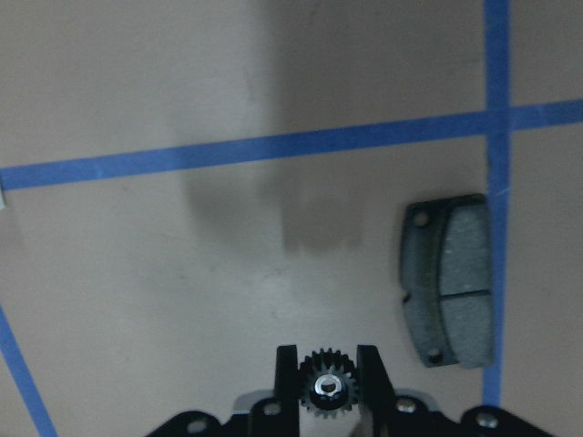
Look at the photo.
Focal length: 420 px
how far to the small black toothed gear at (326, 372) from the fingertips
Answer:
Approximately 1.2 cm.
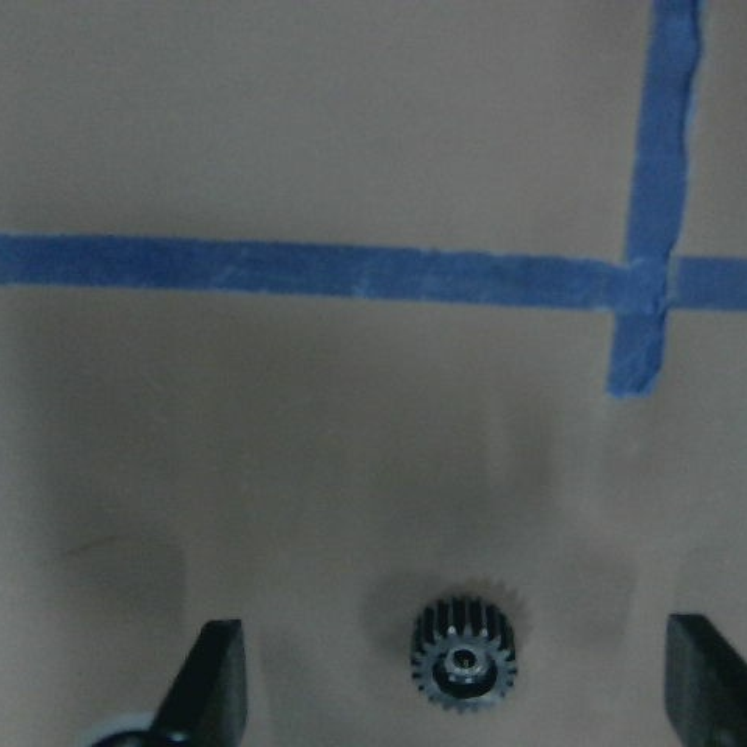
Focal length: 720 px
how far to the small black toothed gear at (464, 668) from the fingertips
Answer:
Approximately 0.9 cm.
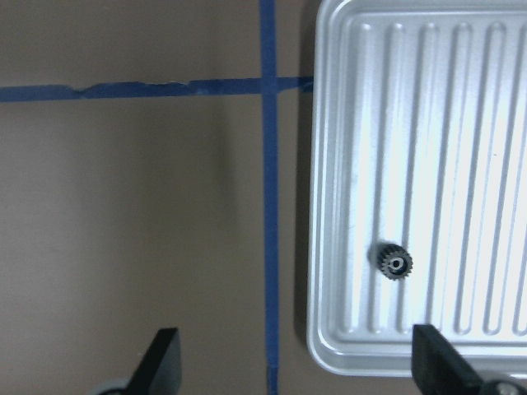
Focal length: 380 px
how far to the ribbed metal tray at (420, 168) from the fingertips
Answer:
Approximately 14.6 cm.
